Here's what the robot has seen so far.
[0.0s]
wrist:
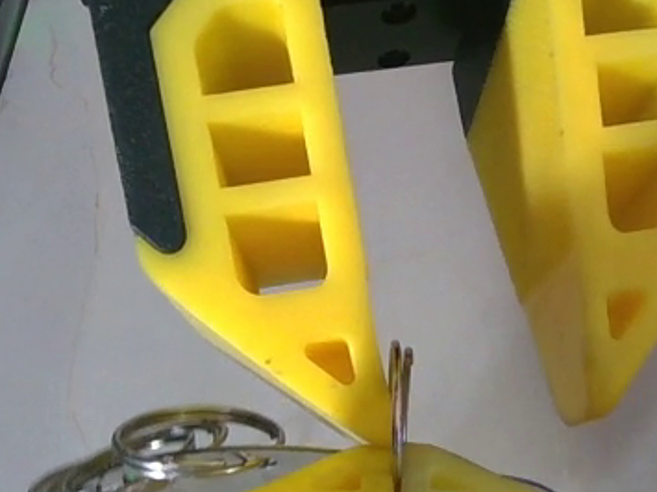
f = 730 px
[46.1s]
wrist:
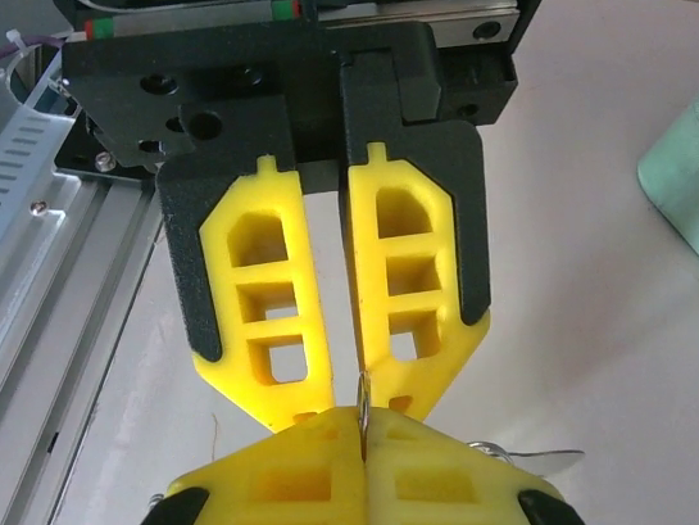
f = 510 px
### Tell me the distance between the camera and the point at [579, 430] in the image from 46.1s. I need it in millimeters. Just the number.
289

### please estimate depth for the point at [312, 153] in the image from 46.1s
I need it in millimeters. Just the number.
126

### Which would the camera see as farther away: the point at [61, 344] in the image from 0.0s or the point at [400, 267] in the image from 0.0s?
point at [400, 267] in the image from 0.0s

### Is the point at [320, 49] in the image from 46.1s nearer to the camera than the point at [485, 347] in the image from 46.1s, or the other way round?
point at [320, 49] in the image from 46.1s

